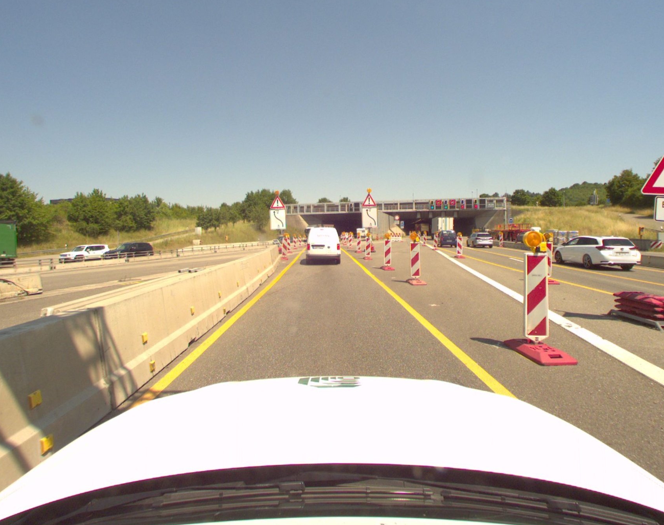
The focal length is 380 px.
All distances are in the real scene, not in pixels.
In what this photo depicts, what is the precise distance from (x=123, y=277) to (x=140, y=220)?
7071 centimetres

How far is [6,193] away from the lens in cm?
4846

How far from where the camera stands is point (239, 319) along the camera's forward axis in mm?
6936

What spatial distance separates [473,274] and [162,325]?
1200 centimetres

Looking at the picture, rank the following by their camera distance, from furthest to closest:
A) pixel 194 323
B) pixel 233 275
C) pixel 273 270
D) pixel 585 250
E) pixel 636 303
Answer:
1. pixel 585 250
2. pixel 273 270
3. pixel 233 275
4. pixel 636 303
5. pixel 194 323

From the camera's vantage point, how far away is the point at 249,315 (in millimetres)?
7260

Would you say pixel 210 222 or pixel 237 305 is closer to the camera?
pixel 237 305

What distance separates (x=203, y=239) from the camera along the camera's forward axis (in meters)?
70.3

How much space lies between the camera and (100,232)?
65512 mm

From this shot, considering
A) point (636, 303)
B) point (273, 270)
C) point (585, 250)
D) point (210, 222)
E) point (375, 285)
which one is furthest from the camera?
point (210, 222)

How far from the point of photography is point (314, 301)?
8.70 m

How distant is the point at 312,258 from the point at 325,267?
731mm

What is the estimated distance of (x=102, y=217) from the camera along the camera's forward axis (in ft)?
215

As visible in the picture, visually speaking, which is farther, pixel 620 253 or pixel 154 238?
pixel 154 238

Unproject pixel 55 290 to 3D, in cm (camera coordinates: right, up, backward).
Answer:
(-824, -81, -1123)

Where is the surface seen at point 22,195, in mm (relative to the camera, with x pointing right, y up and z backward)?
(-43161, 9196, -51497)

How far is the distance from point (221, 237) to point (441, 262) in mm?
61958

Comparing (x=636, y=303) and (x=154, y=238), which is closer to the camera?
(x=636, y=303)

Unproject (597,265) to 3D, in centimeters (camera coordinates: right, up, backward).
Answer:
(1131, -8, -1647)

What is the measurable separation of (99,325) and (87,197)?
77.5m

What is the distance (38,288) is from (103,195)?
68.6 m

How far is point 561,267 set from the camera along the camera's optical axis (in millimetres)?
17580

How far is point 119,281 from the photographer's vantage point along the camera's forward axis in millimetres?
13036
